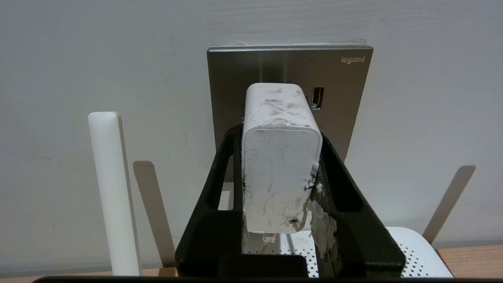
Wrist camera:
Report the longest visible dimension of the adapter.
0.073m

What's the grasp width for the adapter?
0.031m

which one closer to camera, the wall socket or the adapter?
the adapter

